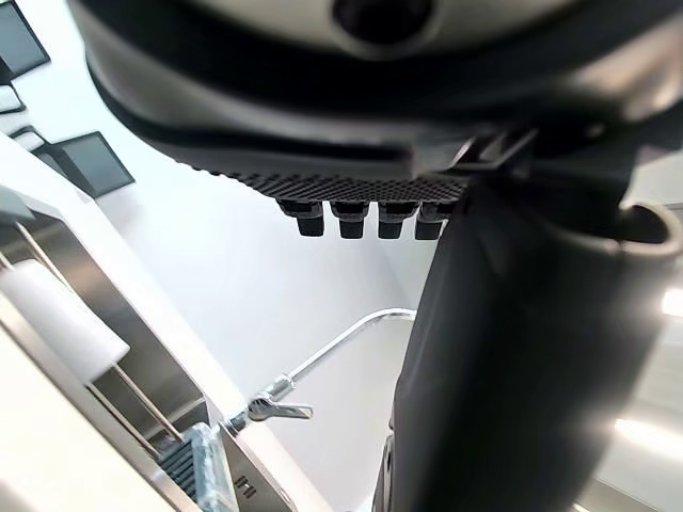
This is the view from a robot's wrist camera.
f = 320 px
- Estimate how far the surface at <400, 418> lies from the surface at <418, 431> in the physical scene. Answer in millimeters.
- roughly 11 millimeters
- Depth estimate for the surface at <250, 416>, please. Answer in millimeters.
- Depth: 594 millimeters.
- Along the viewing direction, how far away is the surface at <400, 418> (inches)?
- Maybe 3 inches.
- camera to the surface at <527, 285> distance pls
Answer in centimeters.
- The surface at <527, 285> sits about 5 centimeters away.
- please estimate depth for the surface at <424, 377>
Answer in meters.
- Estimated at 0.06 meters.
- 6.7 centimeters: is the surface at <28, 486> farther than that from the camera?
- Yes.
